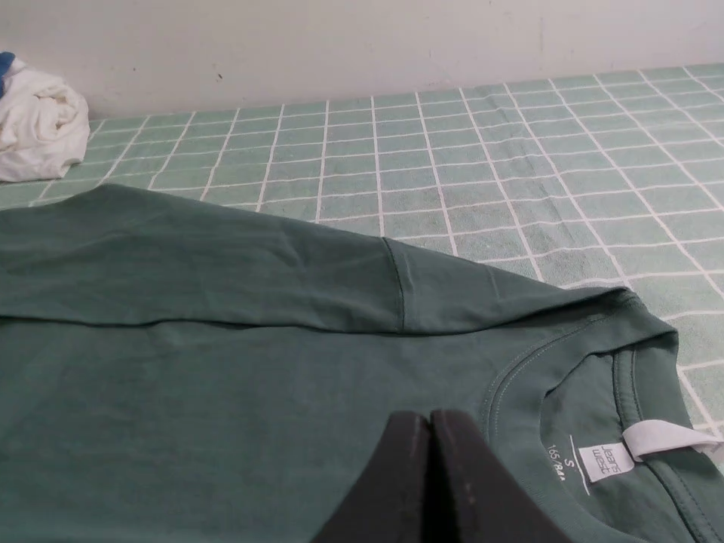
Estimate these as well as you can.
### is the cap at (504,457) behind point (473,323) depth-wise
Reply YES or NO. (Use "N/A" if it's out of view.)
N/A

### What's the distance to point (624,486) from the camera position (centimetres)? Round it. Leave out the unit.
28

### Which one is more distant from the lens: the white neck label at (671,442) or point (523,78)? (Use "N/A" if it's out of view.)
point (523,78)

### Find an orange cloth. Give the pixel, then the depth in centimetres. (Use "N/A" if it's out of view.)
N/A

